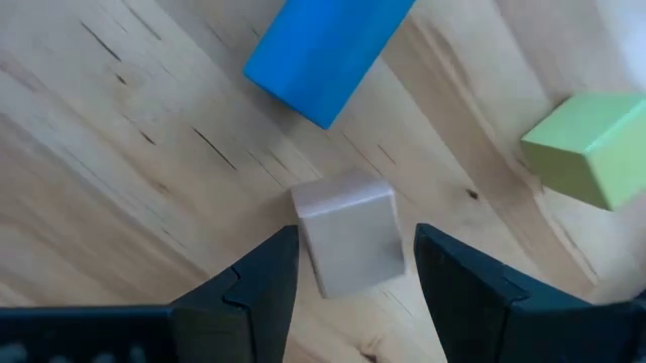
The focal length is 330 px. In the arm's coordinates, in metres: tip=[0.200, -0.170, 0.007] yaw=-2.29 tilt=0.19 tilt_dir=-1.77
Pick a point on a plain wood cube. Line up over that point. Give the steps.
Plain wood cube: pixel (348, 237)
Where the gripper would land: (362, 238)
Offset right in the image: about -0.007 m
Offset up in the image: about 0.005 m
Image right, in the arm's axes = (cos(yaw), sin(yaw)) = (cos(-2.29), sin(-2.29)) = (-0.659, -0.752)
Image up, in the arm's axes = (-sin(yaw), cos(yaw)) = (0.752, -0.659)
Move = offset right * image right + offset up * image up = -0.007 * (-0.659, -0.752) + 0.005 * (0.752, -0.659) = (0.008, 0.002) m
Target = tip + move = (0.200, -0.170) + (0.008, 0.002) = (0.208, -0.168) m
Distance to move = sqrt(0.008^2 + 0.002^2) = 0.008 m
Lined up before the move (within 0.02 m)? 0.008 < 0.02, so yes
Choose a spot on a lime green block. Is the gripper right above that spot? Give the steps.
Lime green block: pixel (590, 146)
Where the gripper would land: (362, 238)
Offset right in the image: about 0.077 m
Offset up in the image: about 0.029 m
Image right, in the arm's axes = (cos(yaw), sin(yaw)) = (cos(-2.29), sin(-2.29)) = (-0.659, -0.752)
Image up, in the arm's axes = (-sin(yaw), cos(yaw)) = (0.752, -0.659)
Move = offset right * image right + offset up * image up = 0.077 * (-0.659, -0.752) + 0.029 * (0.752, -0.659) = (-0.029, -0.077) m
Target = tip + move = (0.200, -0.170) + (-0.029, -0.077) = (0.171, -0.247) m
Distance to move = sqrt((-0.029)^2 + (-0.077)^2) = 0.082 m
Lined up (within 0.02 m)? 0.082 >= 0.02, so no
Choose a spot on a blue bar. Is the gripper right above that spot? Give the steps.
Blue bar: pixel (328, 45)
Where the gripper would land: (362, 238)
Offset right in the image: about -0.012 m
Offset up in the image: about 0.058 m
Image right, in the arm's axes = (cos(yaw), sin(yaw)) = (cos(-2.29), sin(-2.29)) = (-0.659, -0.752)
Image up, in the arm's axes = (-sin(yaw), cos(yaw)) = (0.752, -0.659)
Move = offset right * image right + offset up * image up = -0.012 * (-0.659, -0.752) + 0.058 * (0.752, -0.659) = (0.052, -0.029) m
Target = tip + move = (0.200, -0.170) + (0.052, -0.029) = (0.252, -0.199) m
Distance to move = sqrt(0.052^2 + (-0.029)^2) = 0.060 m
Lined up (within 0.02 m)? 0.060 >= 0.02, so no
